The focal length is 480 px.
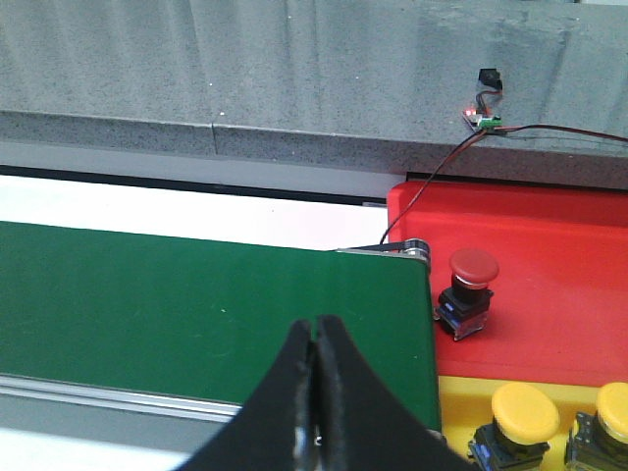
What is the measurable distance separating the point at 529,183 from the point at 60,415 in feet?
1.603

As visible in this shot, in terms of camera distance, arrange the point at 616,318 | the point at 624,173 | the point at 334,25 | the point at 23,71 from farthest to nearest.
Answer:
the point at 334,25
the point at 23,71
the point at 624,173
the point at 616,318

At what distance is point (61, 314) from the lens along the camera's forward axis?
0.353 metres

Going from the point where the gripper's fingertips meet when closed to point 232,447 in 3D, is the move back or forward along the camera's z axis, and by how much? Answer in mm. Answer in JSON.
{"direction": "back", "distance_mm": 51}

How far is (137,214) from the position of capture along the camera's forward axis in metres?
0.562

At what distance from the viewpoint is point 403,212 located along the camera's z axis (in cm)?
51.4

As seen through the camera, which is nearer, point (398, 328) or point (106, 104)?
point (398, 328)

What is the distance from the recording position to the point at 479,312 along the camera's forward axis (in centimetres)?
40.5

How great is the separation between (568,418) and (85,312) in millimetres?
354

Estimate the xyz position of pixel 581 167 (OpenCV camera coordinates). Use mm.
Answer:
(276, -58, 498)

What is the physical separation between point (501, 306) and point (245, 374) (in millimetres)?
257

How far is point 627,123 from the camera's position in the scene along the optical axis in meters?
0.549

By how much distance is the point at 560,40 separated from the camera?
78.0 centimetres

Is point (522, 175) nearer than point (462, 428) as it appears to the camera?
No

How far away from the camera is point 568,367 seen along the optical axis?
15.71 inches

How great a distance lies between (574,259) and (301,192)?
30.5 cm

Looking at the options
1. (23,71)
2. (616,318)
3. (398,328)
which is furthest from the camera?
(23,71)

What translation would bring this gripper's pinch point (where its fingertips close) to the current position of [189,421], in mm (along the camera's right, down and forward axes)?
(-81, 95, 198)

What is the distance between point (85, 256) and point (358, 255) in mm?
225

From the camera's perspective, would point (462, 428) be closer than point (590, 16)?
Yes

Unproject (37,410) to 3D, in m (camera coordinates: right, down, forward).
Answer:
(-0.195, 0.133, 0.347)

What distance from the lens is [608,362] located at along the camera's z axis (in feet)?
1.320

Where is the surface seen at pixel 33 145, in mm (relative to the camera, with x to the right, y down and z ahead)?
(-338, -96, 594)

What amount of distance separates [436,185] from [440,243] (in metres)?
0.069

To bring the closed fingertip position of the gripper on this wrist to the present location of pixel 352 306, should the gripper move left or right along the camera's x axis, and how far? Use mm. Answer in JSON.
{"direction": "right", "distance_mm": 28}

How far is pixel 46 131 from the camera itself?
1.853 ft

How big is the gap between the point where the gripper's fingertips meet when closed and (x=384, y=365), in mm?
218
